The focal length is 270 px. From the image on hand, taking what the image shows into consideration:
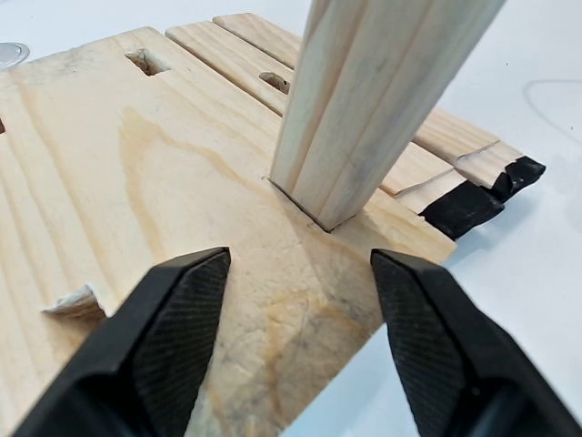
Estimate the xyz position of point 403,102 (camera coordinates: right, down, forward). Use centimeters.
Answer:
(2.6, -3.3, 6.7)

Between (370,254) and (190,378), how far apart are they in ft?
0.227

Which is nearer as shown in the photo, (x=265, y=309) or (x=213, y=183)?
(x=265, y=309)

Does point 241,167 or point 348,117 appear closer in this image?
point 348,117

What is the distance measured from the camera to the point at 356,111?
74 mm

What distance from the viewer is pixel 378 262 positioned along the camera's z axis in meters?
0.091

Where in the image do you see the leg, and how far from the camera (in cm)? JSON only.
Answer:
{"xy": [381, 90], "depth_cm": 6.7}

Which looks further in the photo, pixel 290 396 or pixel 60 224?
pixel 60 224

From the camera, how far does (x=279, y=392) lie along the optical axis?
77 mm

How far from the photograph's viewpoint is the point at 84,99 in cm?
13.8

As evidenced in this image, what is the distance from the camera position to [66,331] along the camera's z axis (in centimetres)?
8.3

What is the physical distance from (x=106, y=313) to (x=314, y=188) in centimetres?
7.8

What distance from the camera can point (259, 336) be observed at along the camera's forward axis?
85 millimetres

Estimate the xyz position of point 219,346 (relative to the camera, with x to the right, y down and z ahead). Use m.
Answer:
(-0.023, 0.032, 0.083)

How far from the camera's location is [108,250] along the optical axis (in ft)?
0.314

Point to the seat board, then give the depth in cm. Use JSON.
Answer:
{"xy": [136, 181], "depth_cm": 11.2}

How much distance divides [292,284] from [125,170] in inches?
3.33

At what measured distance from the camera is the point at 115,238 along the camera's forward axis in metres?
0.098

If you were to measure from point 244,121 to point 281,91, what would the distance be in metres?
0.050
